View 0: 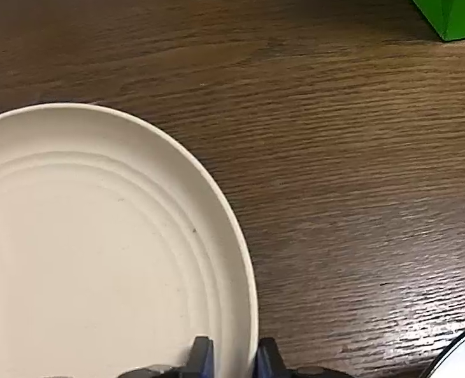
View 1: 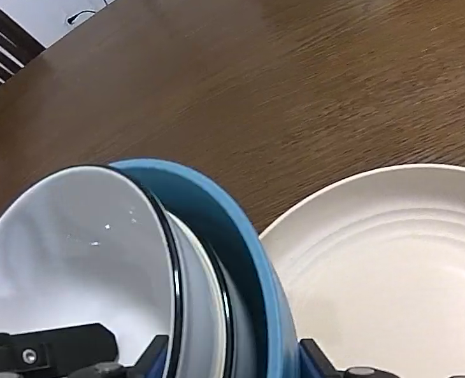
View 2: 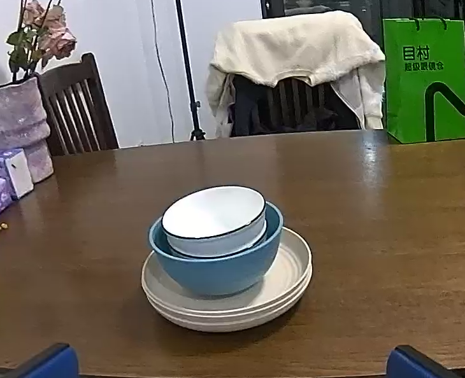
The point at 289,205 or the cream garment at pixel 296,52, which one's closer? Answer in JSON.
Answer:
{"answer": "point at 289,205"}
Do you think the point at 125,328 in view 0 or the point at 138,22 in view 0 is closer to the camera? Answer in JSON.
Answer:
{"answer": "point at 125,328 in view 0"}
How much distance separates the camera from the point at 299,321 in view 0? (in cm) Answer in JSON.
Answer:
{"answer_cm": 17.9}
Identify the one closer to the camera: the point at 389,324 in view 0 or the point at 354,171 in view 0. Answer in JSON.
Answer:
{"answer": "point at 389,324 in view 0"}
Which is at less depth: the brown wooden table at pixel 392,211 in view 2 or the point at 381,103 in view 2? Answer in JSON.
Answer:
{"answer": "brown wooden table at pixel 392,211 in view 2"}
